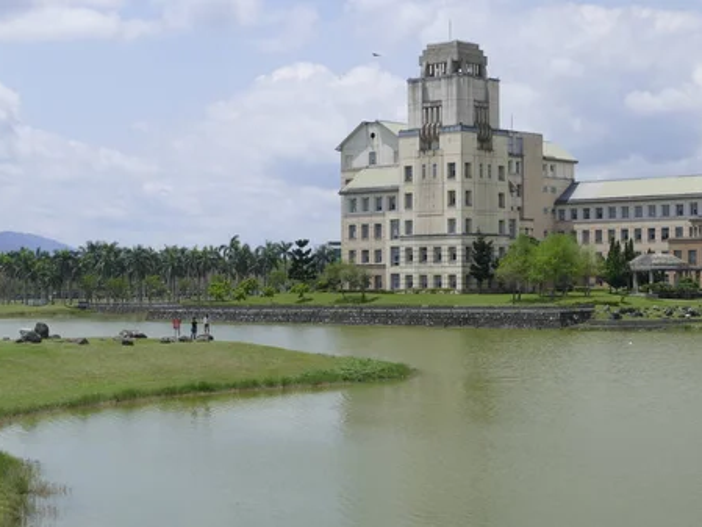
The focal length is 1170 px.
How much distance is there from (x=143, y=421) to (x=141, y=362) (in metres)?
13.2

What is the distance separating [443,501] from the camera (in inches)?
1259

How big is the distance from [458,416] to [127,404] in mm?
14159

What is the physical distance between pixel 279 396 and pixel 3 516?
25.8 metres

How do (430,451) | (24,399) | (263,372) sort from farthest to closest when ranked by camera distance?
1. (263,372)
2. (24,399)
3. (430,451)

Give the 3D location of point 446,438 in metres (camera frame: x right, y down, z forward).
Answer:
(3.42, 6.28, 41.91)

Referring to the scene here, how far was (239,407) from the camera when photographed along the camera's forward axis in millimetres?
49974

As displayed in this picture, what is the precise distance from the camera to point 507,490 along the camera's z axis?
33156 mm

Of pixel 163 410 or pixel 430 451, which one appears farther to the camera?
pixel 163 410

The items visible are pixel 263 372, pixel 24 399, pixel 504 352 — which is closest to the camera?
pixel 24 399

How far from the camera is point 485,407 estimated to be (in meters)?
50.2

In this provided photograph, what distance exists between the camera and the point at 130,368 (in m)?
56.9

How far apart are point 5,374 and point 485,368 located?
28.6 meters

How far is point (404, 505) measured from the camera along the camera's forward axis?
31537 millimetres

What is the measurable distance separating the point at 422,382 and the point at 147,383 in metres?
14.8

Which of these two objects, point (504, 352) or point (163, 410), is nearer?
point (163, 410)

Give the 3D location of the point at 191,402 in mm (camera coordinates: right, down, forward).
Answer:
(-6990, 6101, 51303)

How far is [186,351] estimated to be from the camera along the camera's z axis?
62.4 m

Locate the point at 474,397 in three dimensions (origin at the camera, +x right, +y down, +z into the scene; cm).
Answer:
(567, 618, 5365)

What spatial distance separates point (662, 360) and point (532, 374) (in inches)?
433

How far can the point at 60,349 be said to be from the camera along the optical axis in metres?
58.1

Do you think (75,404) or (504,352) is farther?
(504,352)

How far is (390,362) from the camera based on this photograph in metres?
67.6
